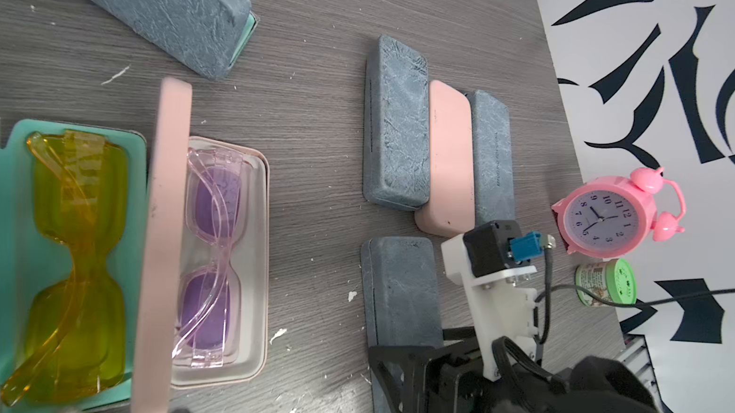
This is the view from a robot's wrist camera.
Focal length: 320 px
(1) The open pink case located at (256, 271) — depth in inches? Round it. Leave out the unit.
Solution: 10
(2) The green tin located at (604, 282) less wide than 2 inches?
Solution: No
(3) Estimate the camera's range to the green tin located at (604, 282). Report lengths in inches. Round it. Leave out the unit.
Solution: 18
